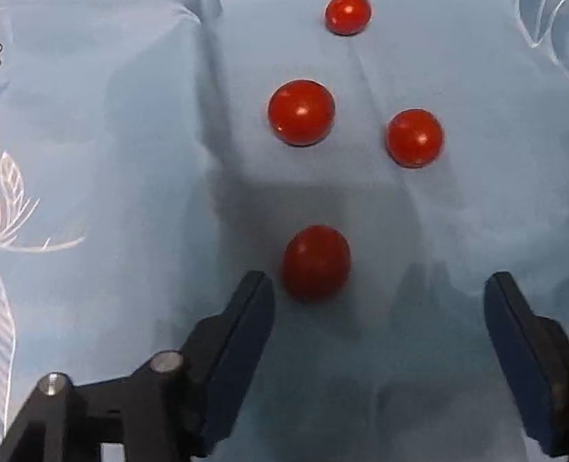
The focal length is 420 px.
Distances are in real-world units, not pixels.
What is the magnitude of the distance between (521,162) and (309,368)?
0.153 meters

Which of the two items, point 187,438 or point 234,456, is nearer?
point 187,438

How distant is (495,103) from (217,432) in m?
0.227

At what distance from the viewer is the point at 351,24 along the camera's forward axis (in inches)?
8.94

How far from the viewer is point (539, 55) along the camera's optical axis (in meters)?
0.241

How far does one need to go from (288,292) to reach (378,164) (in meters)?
0.080

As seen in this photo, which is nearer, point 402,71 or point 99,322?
point 99,322

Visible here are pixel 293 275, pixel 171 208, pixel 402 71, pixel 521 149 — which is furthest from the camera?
pixel 402 71

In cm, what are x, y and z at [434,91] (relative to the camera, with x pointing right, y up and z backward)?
(8.4, 8.0, -21.9)

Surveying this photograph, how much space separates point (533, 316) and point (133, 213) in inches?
6.19

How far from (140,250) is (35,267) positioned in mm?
54

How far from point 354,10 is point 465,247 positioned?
153 mm

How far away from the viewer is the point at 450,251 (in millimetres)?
173

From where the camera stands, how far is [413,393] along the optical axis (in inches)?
5.44

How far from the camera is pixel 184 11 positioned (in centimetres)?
19.7

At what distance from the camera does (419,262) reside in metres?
0.171

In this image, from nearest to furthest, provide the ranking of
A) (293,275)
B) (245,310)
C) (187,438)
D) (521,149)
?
1. (187,438)
2. (245,310)
3. (293,275)
4. (521,149)

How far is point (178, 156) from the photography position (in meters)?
0.166

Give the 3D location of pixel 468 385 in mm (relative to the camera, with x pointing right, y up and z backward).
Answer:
(63, -59, -136)

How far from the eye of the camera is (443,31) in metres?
0.244

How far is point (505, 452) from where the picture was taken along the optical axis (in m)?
0.120

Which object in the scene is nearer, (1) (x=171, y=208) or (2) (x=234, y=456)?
(2) (x=234, y=456)

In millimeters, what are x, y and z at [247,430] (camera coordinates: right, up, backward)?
(-16, -68, -132)
